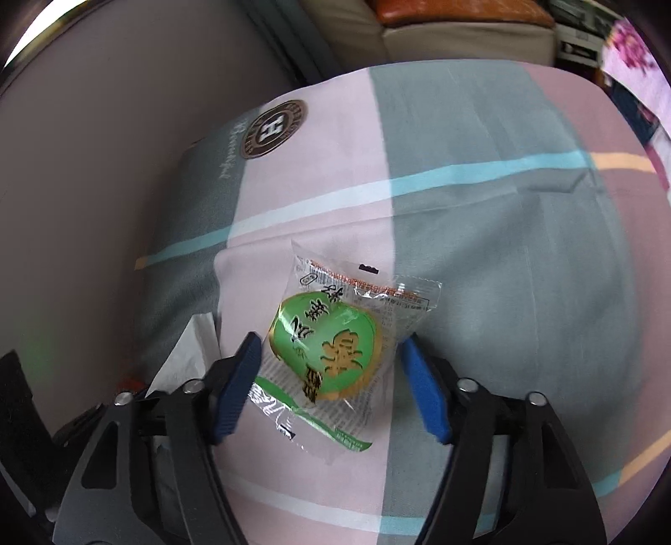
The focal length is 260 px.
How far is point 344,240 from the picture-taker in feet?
0.505

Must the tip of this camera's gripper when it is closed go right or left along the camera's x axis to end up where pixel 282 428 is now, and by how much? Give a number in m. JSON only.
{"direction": "left", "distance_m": 0.031}

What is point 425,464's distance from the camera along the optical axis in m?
0.096

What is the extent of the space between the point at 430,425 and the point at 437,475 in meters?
0.057

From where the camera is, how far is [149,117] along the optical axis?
0.329 meters

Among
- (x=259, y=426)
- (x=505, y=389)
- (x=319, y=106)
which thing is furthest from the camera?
(x=319, y=106)

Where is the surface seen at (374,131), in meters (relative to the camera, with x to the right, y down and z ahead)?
(0.032, -0.105, 0.173)

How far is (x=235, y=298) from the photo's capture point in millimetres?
178

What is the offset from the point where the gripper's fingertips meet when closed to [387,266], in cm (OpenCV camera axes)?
(2.9, -3.9, 0.8)

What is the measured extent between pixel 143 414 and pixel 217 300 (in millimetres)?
128

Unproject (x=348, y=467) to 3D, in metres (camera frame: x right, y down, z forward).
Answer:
(0.009, 0.107, 0.111)

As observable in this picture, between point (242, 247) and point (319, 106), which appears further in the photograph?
point (319, 106)

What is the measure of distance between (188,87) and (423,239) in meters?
0.595

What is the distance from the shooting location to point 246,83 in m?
0.571

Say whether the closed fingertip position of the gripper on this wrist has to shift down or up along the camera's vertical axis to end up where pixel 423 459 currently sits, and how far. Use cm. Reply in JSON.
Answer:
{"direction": "down", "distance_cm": 5.8}

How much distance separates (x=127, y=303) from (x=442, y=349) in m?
0.356

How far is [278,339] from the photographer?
0.108 metres

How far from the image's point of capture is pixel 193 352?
0.153 meters

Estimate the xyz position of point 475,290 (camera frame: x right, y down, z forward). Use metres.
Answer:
(0.072, 0.010, 0.114)

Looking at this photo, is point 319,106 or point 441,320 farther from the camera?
point 319,106

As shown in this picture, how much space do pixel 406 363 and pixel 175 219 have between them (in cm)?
28.2

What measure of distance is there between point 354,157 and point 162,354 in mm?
242

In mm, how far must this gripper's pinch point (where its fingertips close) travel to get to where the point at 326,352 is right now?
29

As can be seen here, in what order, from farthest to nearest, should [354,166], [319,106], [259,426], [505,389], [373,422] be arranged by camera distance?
[319,106] > [354,166] > [259,426] > [373,422] > [505,389]

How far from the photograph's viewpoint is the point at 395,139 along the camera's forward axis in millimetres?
163

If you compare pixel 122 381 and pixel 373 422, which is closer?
pixel 373 422

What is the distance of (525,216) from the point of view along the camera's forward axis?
0.363 ft
